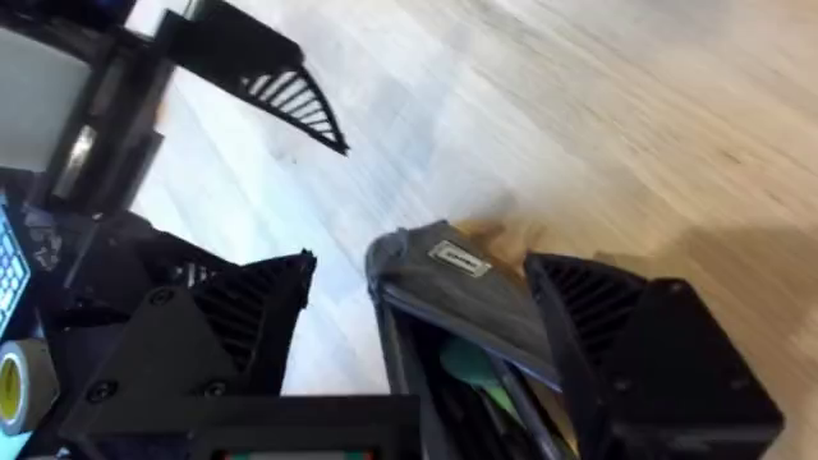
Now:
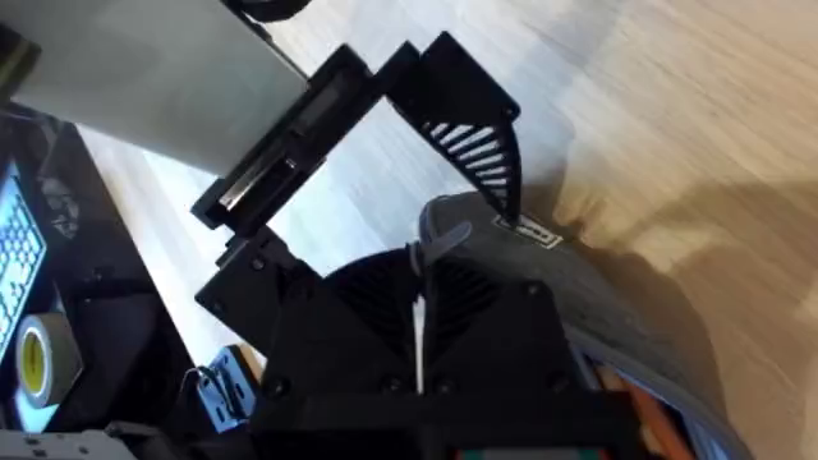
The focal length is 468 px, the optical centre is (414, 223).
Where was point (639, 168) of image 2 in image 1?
[574, 197]
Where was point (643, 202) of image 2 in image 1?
[578, 228]
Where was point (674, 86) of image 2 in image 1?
[601, 126]
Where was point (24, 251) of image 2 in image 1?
[8, 277]
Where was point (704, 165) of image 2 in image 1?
[628, 195]
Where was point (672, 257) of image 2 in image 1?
hidden
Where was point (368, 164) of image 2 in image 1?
[339, 194]
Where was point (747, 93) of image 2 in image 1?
[660, 133]
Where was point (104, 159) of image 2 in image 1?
hidden
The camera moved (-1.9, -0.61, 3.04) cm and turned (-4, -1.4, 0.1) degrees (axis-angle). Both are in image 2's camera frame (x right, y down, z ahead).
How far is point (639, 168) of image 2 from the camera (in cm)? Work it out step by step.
Same point in image 1: (574, 197)
Lens distortion: small
Without the rotation = (574, 197) rotated by (4, 1.4, -0.1) degrees = (588, 163)
Parallax in x = 588 - 639 = -51 px
Pixels from centre = 588 - 414 = 174 px
Depth = (focal length × move right - pixels from centre × move ahead) / parallax = (468 × (-1.9) - 174 × 3.04) / (-51) = (-889.2 - 528.96) / (-51) = -1418.16 / (-51) = 27.8 cm
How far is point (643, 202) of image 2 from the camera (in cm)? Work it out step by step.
Same point in image 1: (578, 228)
Lens distortion: small
Without the rotation = (578, 228) rotated by (4, 1.4, -0.1) degrees = (591, 195)
Parallax in x = 591 - 643 = -52 px
Pixels from centre = 591 - 414 = 177 px
Depth = (focal length × move right - pixels from centre × move ahead) / parallax = (468 × (-1.9) - 177 × 3.04) / (-52) = (-889.2 - 538.08) / (-52) = -1427.28 / (-52) = 27.4 cm
